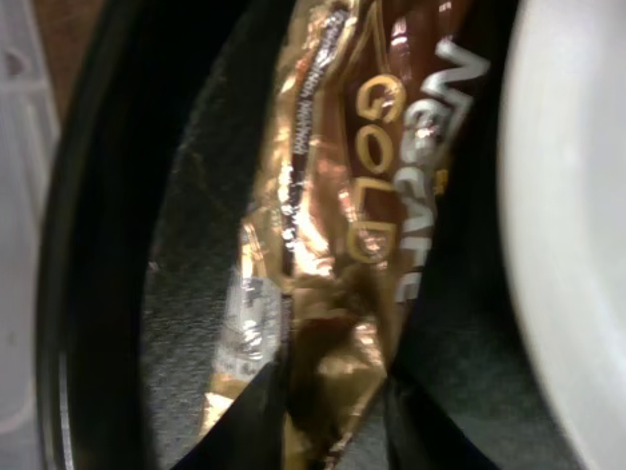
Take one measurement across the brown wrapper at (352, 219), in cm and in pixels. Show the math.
Physical span ≈ 3.6 cm
Endpoints: (254, 189), (430, 244)
Span in the image = √((430 - 254)² + (244 - 189)²) = 184 px
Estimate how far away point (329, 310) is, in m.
0.082
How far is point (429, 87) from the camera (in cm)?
7.6
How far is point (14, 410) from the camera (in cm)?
13.9
